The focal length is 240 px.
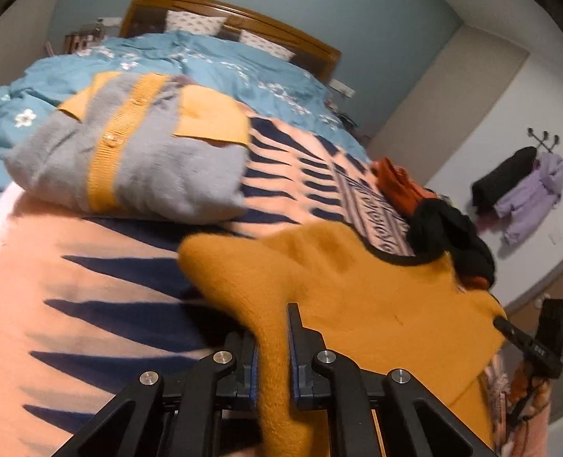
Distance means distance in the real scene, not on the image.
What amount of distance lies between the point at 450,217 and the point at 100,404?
0.526 meters

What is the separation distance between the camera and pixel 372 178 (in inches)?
18.94

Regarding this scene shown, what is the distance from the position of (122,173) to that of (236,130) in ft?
0.355

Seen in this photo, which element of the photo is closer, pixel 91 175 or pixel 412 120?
pixel 91 175

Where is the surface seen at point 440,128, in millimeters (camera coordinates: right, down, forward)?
(1403, -909, 1664)

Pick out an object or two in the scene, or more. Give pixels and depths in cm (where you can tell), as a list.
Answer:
- rust-orange garment (398, 186): 42.2 cm
- light blue floral duvet (203, 64): 75.0 cm
- bed (234, 18)

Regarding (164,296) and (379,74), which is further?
(379,74)

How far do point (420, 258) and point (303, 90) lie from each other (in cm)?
139.7

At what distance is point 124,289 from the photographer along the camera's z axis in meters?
0.134

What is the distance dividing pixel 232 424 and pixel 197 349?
5.4cm

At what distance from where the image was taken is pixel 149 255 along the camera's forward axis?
16.0 cm

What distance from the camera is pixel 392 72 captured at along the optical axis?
6.085 ft

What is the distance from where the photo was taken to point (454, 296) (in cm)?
29.0

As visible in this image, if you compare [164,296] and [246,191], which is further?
[246,191]

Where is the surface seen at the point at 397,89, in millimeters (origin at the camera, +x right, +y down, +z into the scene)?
(1208, -1477, 2007)

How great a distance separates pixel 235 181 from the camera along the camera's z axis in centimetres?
17.9

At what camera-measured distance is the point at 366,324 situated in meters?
0.186

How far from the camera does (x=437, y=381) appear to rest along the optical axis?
16.3 centimetres
